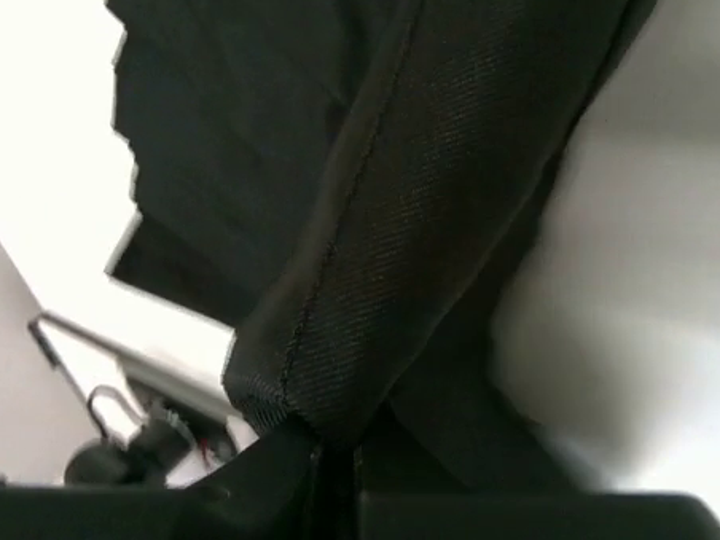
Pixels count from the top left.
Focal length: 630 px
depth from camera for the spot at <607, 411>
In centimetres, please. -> Roughly 32.3 cm from the viewpoint.
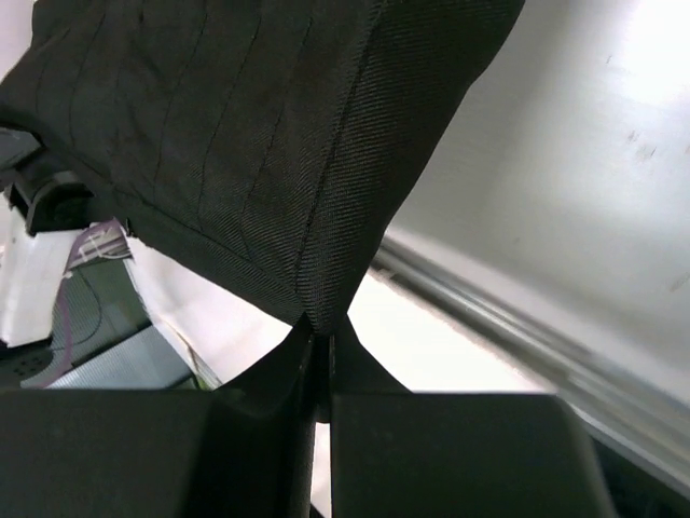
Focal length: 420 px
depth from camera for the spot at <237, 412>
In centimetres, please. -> Roughly 4.1 cm from the viewpoint.
